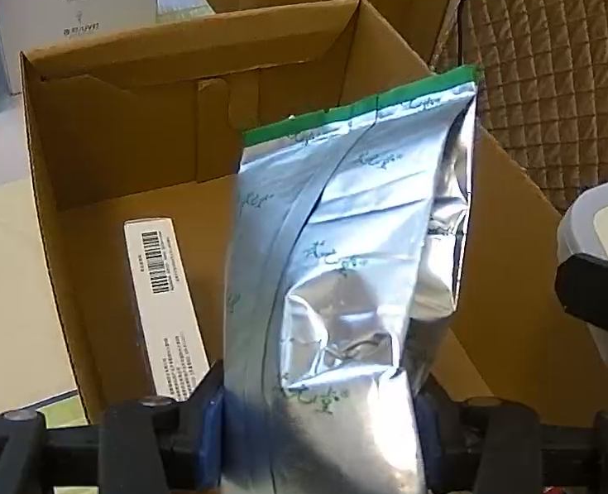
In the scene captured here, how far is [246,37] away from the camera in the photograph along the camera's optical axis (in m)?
0.34

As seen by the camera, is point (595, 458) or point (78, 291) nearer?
point (595, 458)

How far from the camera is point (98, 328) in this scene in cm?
33.6

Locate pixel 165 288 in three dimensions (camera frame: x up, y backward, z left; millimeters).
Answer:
(-19, -277, 63)

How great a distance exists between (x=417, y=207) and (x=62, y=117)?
0.27m

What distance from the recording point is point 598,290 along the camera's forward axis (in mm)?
159

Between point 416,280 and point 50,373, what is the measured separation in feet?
0.88

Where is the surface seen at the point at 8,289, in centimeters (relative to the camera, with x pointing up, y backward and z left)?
(-2.7, -34.5, 17.9)

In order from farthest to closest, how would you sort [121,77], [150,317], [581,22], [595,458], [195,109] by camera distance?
[581,22] > [195,109] > [121,77] > [150,317] > [595,458]

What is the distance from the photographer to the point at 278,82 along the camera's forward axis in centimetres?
37.5

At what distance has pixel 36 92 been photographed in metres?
0.30

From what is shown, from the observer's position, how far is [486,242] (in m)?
0.31

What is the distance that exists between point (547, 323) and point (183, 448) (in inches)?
8.99

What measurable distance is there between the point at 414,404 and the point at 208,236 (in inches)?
11.61

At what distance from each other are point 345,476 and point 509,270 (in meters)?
0.22

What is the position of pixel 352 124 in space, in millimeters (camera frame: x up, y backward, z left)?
(27, -134, -11)

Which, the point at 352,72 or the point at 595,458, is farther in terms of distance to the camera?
the point at 352,72

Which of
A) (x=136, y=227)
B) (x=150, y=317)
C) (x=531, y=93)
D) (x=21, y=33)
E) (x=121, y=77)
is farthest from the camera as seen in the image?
(x=531, y=93)

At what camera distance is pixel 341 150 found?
0.13 metres

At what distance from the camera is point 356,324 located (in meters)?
0.11

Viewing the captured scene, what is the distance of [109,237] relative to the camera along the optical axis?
376 millimetres

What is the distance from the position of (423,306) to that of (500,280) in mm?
212

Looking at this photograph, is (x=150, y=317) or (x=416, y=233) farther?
(x=150, y=317)
